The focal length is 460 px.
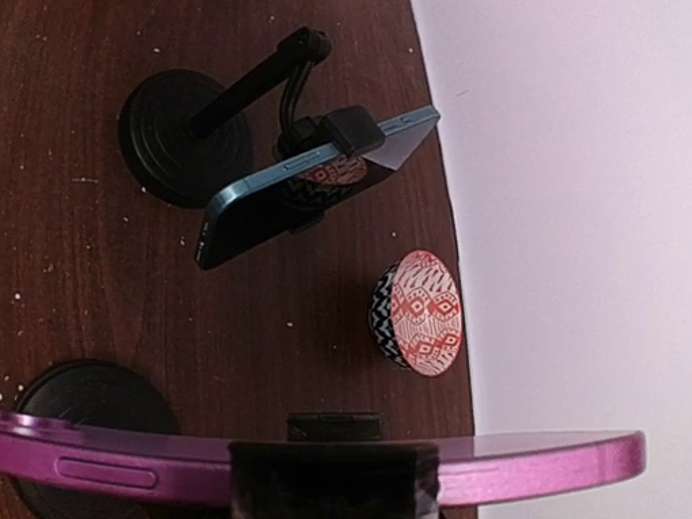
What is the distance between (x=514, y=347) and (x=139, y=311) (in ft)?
1.501

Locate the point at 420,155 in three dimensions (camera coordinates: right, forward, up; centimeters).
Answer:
(9.7, 57.9, 13.3)

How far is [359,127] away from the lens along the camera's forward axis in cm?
20.5

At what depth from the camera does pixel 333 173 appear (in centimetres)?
22.0

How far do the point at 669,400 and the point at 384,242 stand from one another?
38.0cm

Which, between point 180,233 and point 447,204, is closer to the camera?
point 180,233

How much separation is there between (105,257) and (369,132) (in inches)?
7.42

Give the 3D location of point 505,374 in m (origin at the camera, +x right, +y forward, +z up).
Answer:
(0.208, 0.567, -0.149)

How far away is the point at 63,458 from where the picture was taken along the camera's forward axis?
0.059 metres

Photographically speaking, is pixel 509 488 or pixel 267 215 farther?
pixel 267 215

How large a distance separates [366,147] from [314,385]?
239 mm

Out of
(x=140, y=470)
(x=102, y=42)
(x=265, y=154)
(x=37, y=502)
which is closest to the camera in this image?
(x=140, y=470)

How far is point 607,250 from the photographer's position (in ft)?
1.614

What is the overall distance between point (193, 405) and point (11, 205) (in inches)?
7.13

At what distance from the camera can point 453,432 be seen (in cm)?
52.1

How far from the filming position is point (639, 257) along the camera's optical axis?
464 mm

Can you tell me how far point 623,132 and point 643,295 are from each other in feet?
0.648

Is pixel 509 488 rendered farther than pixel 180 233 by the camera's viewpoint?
No

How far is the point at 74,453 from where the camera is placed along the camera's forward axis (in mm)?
59

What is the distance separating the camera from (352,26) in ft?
1.753

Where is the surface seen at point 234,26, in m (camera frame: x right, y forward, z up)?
(-0.104, 0.391, 0.221)

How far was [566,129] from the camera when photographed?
0.533 m

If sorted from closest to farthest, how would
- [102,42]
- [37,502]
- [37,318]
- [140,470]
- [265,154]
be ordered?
[140,470]
[37,502]
[37,318]
[102,42]
[265,154]
